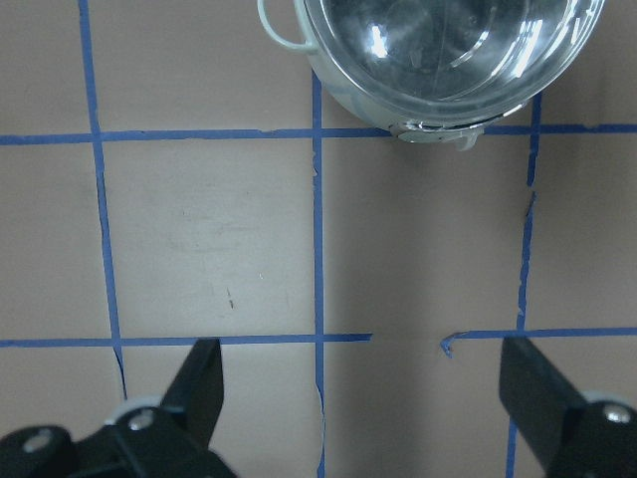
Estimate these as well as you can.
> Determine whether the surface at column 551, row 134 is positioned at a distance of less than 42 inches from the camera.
yes
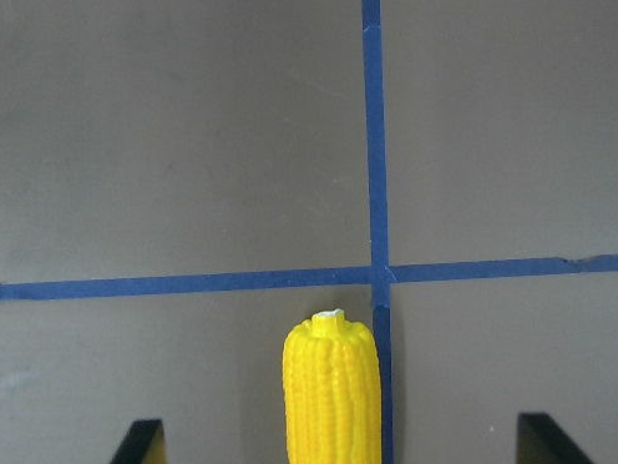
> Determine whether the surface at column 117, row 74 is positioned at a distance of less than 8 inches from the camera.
no
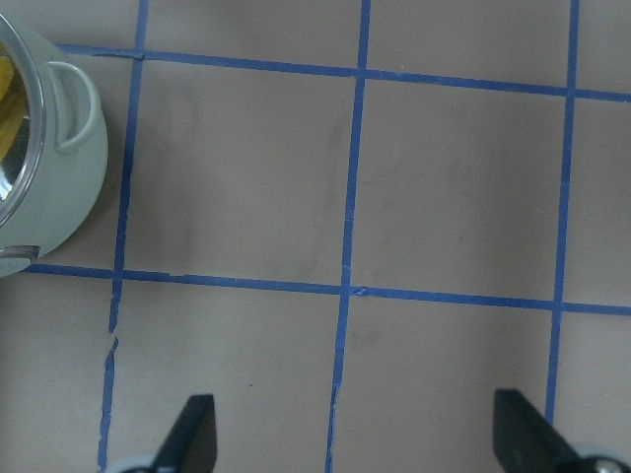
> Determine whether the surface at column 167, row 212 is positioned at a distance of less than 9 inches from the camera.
no
